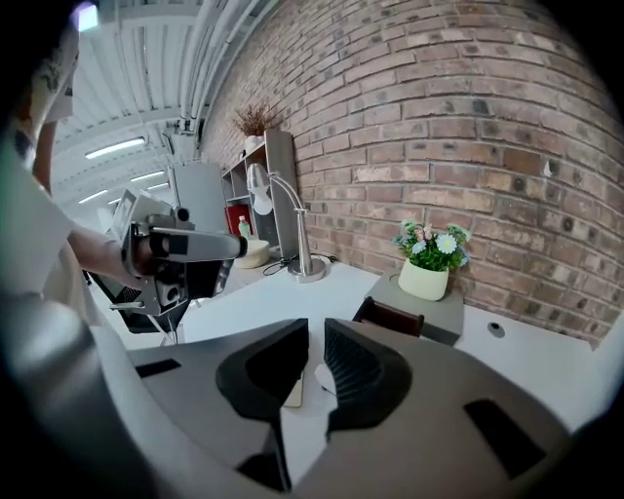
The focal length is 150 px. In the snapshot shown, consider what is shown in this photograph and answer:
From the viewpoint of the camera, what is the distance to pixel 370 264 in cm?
52.9

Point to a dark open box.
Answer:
(390, 318)

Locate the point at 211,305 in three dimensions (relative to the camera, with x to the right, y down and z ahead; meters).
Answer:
(-0.346, 0.195, 0.411)

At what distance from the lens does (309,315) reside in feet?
1.23

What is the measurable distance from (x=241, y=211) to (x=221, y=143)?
0.98 metres

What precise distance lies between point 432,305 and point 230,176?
147.6 centimetres

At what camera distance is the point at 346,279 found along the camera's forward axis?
517mm

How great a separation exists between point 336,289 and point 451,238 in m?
0.35

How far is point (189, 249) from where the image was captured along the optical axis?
119 millimetres

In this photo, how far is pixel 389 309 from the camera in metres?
0.23

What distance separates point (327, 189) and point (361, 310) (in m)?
0.47

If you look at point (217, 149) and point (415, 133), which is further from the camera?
point (217, 149)

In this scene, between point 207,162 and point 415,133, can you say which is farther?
point 207,162

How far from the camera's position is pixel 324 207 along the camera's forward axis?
1.979ft

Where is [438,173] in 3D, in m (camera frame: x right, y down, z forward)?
(0.310, -0.185, 0.289)

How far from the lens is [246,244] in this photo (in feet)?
0.48

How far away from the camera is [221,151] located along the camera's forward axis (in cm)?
135.7

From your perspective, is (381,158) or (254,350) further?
(381,158)
